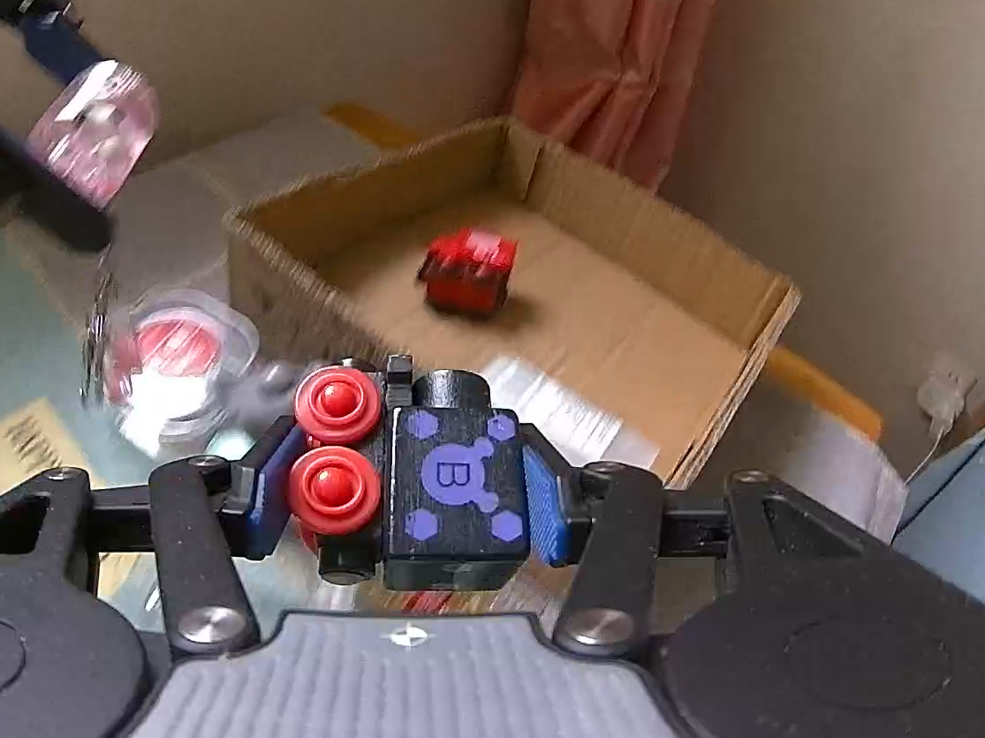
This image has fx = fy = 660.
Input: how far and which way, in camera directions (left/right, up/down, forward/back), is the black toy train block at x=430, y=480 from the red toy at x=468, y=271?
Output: left: 3.1cm; down: 4.4cm; back: 26.1cm
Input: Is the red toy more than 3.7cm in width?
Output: yes
